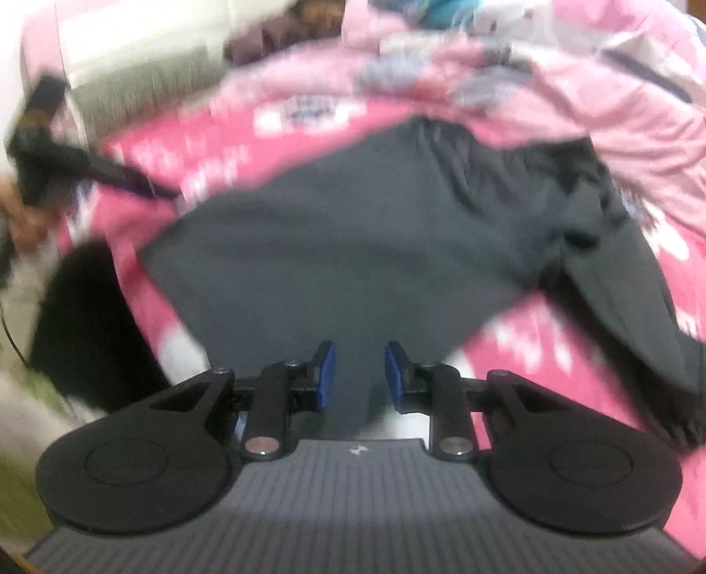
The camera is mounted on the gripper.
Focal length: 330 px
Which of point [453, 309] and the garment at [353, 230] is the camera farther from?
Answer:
The garment at [353, 230].
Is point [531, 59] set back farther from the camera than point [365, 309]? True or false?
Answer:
True.
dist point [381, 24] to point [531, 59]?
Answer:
17.1 inches.
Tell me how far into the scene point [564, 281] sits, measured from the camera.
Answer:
8.6 inches.
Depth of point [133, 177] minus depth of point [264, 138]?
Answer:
-10.1 inches.
